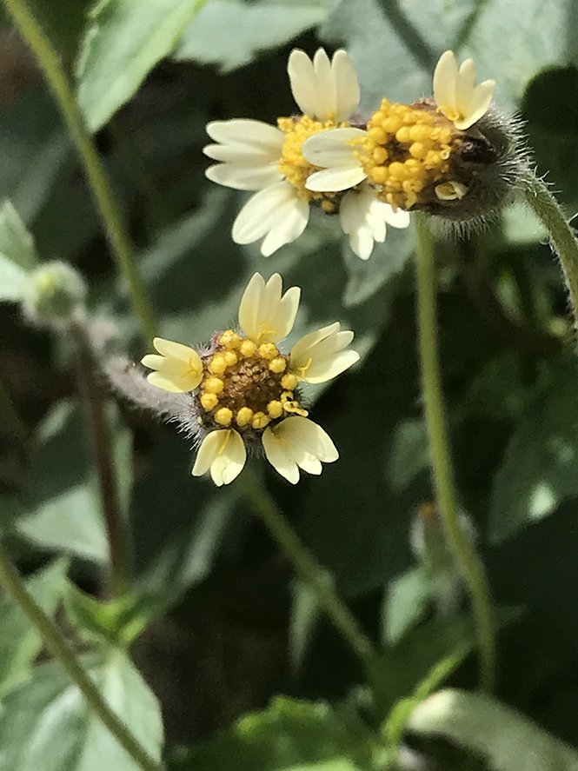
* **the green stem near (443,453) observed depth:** 3.9 in.
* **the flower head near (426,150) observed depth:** 3.2 in.
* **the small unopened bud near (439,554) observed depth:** 4.3 in.
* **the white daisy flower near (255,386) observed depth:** 3.3 in.
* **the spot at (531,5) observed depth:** 3.9 in.
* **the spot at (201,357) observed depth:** 3.4 in.
